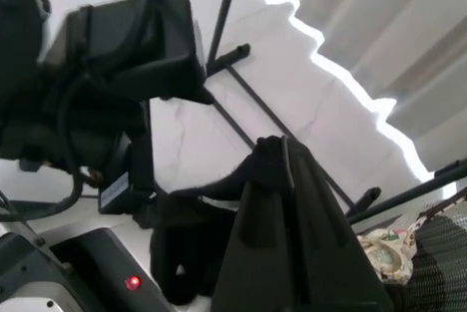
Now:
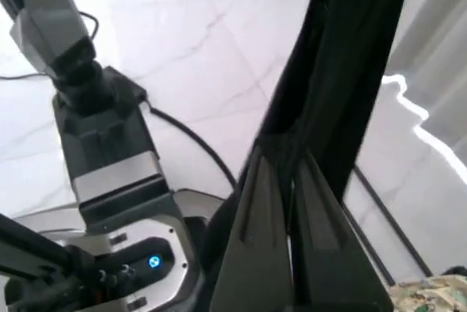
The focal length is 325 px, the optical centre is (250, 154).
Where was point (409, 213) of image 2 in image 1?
[320, 147]
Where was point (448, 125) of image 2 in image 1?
[344, 49]
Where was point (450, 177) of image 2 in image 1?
[351, 101]
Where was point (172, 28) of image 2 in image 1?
out of view
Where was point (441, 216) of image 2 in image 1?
[348, 143]
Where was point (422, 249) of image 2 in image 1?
[336, 180]
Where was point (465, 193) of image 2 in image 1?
[366, 117]
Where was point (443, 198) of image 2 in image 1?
[348, 124]
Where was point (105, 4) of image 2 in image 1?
out of view
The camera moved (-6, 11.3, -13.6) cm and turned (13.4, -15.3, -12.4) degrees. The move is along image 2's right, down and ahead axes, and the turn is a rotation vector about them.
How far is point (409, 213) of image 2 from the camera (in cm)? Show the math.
In image 1: (320, 147)
Lens distortion: small
With the camera's turn undone = (320, 147) rotated by (-13.4, 15.3, 12.4) degrees = (413, 255)
Shift in y = 255 - 213 = 42 px
Pixels from centre = 255 - 154 = 101 px
Depth = (focal length * move down - pixels from centre * move ahead) / shift = (325 * 11.3 - 101 * (-13.6)) / 42 = (3672.5 - (-1373.6)) / 42 = 5046.1 / 42 = 120.1 cm
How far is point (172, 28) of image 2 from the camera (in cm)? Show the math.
In image 1: out of view, so can't triangulate
Estimated depth ≈ 155.8 cm
